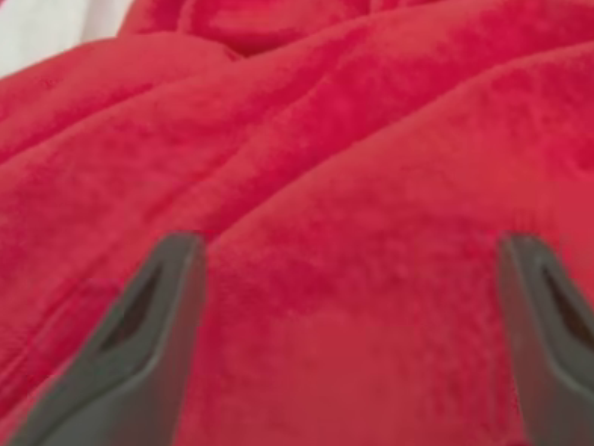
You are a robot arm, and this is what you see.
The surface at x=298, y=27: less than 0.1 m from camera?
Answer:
no
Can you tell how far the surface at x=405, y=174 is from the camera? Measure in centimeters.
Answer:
roughly 12.1 cm
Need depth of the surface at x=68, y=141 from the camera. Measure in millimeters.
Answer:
roughly 144 mm
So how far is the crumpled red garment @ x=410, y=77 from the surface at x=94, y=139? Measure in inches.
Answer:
roughly 2.4 in
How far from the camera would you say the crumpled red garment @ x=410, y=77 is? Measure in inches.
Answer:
roughly 5.4 in
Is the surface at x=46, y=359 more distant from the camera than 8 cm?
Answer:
yes
